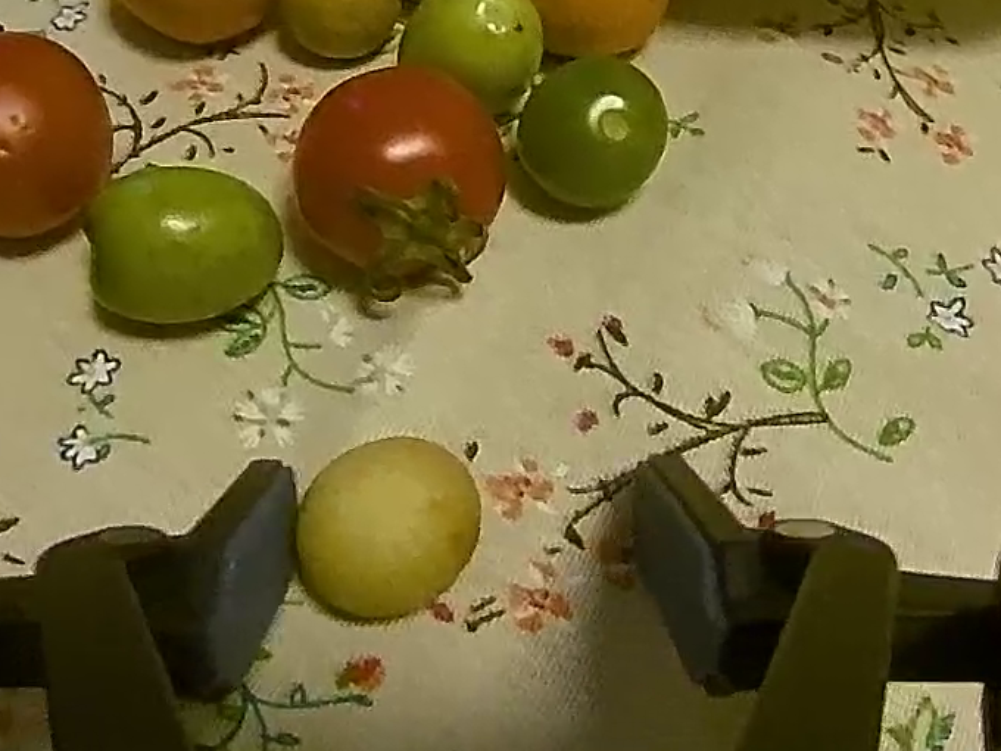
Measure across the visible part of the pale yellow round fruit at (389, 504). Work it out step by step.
True size ≈ 2.2 cm
Opposite edges: (389, 438), (389, 623)
Size in the image = 623 - 438 = 185 px
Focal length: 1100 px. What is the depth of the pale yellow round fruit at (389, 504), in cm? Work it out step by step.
Depth = focal length × true size / size in the image = 1100 × 2.2 / 185 = 13.1 cm
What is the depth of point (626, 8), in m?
0.173
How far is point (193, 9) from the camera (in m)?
0.177
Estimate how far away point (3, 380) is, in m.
0.147
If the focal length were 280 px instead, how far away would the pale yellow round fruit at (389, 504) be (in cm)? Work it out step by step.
Depth = focal length × true size / size in the image = 280 × 2.2 / 185 = 3.3 cm
